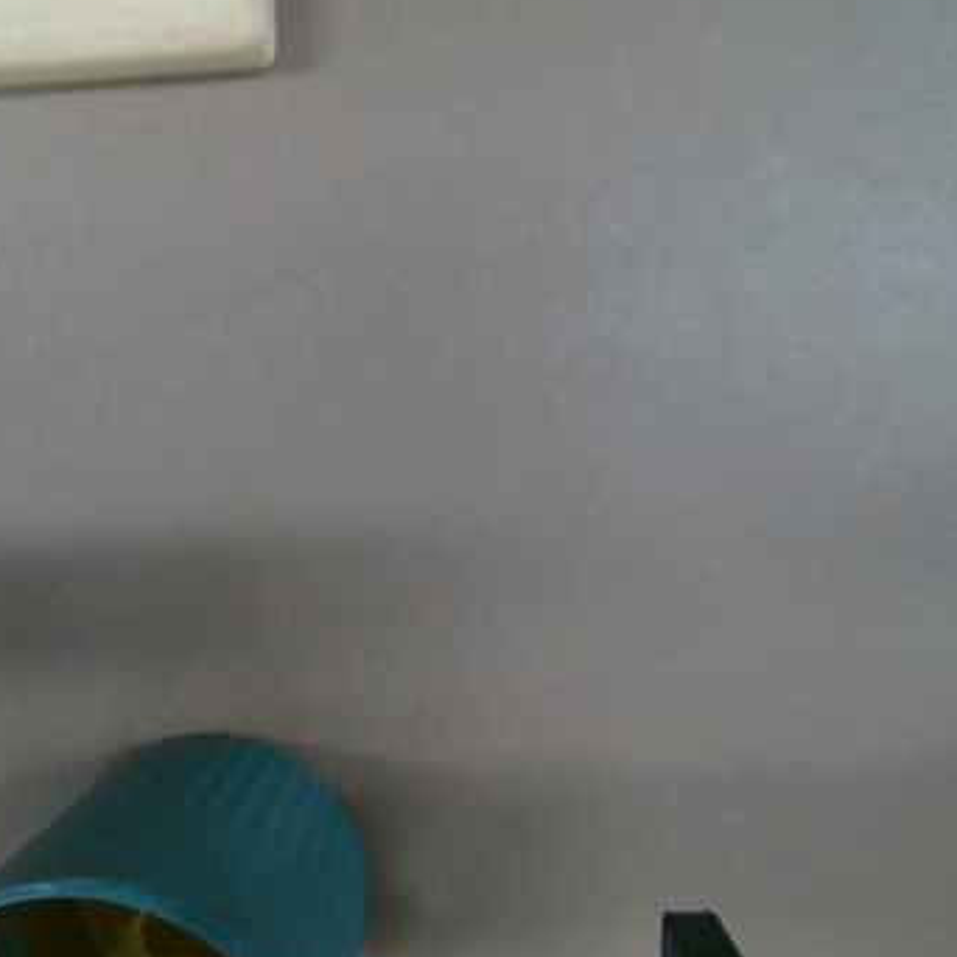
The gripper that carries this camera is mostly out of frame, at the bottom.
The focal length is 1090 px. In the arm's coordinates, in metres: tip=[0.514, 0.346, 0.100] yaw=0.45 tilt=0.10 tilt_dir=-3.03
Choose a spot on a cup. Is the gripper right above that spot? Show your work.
Cup: pixel (214, 874)
Spot straight below the gripper: (404, 753)
Error right in the image ≈ -0.026 m
Error up in the image ≈ -0.001 m
Image right, in the arm's axes = (cos(yaw), sin(yaw)) = (cos(0.45), sin(0.45)) = (0.900, 0.435)
Image up, in the arm's axes = (-sin(yaw), cos(yaw)) = (-0.435, 0.900)
Move = error right * image right + error up * image up = -0.026 * (0.900, 0.435) + (-0.001) * (-0.435, 0.900) = (-0.023, -0.012) m
Goal = tip + move = (0.514, 0.346) + (-0.023, -0.012) = (0.491, 0.334) m
Distance to move = sqrt((-0.023)^2 + (-0.012)^2) = 0.026 m
Lined up (within 0.02 m)? 0.026 >= 0.02, so no
